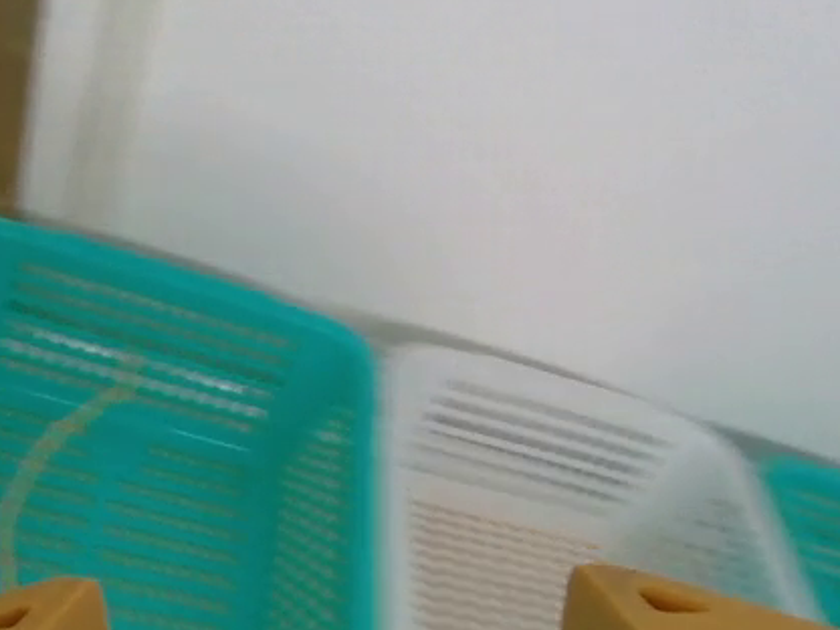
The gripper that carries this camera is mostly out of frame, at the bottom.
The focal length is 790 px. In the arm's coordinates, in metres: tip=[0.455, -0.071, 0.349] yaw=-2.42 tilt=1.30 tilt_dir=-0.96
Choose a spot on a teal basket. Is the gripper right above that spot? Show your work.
Teal basket: pixel (215, 499)
Where the gripper would land: below the picture
Offset right in the picture ≈ 0.051 m
Offset up in the picture ≈ 0.234 m
Picture right, in the arm's axes = (cos(yaw), sin(yaw)) = (cos(-2.42), sin(-2.42)) = (-0.751, -0.661)
Picture up, in the arm's axes = (-sin(yaw), cos(yaw)) = (0.661, -0.751)
Move = offset right · picture right + offset up · picture up = 0.051 · (-0.751, -0.661) + 0.234 · (0.661, -0.751) = (0.116, -0.209) m
Goal = tip + move = (0.455, -0.071) + (0.116, -0.209) = (0.571, -0.280) m
Length of the move = √(0.116² + (-0.209)²) = 0.239 m
Lined up (within 0.02 m)? 0.239 ≥ 0.02, so no
